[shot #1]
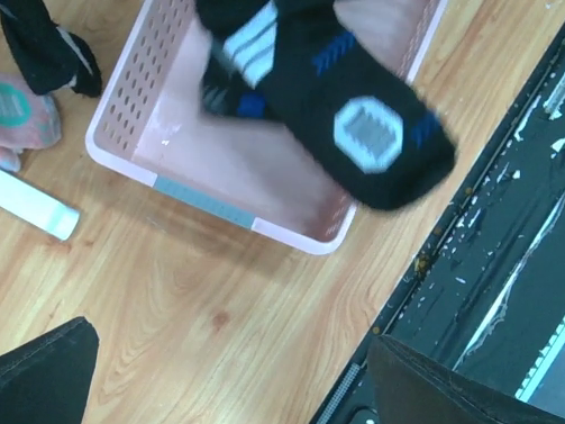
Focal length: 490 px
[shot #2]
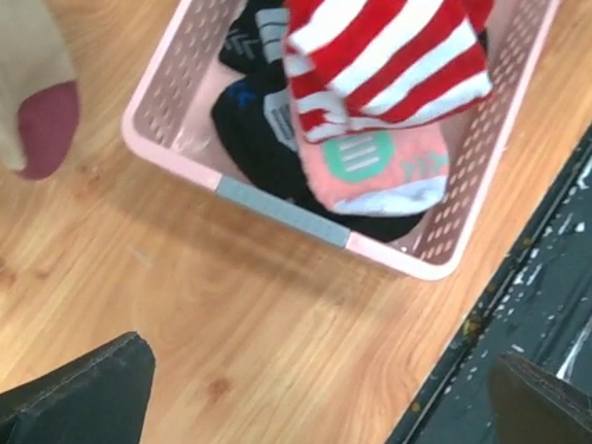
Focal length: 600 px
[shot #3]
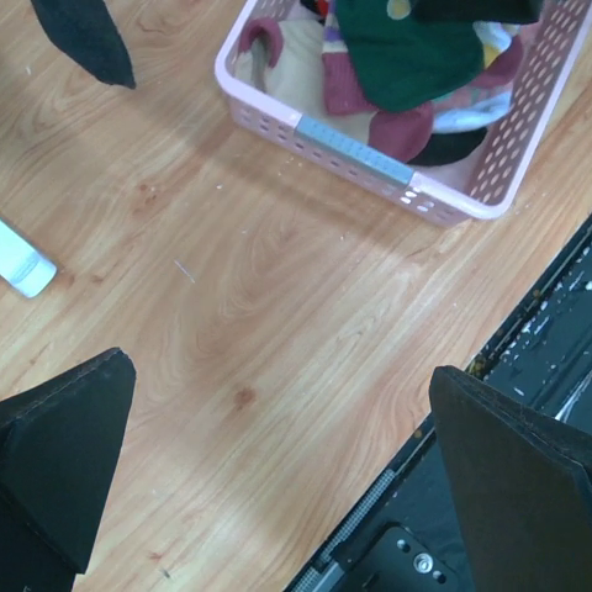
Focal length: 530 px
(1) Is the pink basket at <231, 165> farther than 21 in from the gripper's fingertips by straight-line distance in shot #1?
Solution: nope
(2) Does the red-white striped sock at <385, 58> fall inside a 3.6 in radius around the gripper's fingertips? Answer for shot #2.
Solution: nope
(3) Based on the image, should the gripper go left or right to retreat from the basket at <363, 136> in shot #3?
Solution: left
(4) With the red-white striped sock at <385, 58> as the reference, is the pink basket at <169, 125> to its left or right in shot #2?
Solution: left
